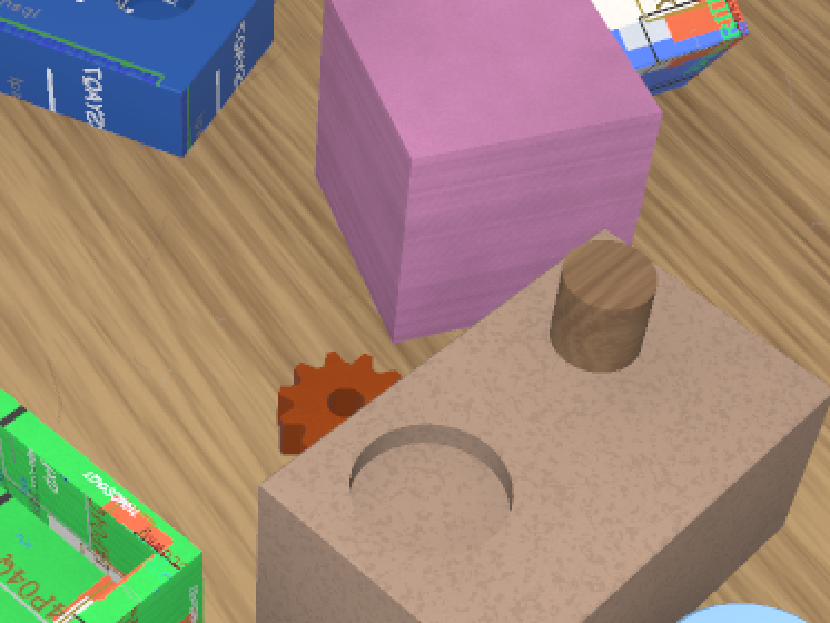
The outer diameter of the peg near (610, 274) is 0.020 meters.
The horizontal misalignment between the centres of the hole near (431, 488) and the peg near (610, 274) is 0.055 meters.
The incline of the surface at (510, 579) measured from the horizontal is 0°.
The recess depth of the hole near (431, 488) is 0.006 meters.
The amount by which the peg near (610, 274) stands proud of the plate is 0.020 meters.
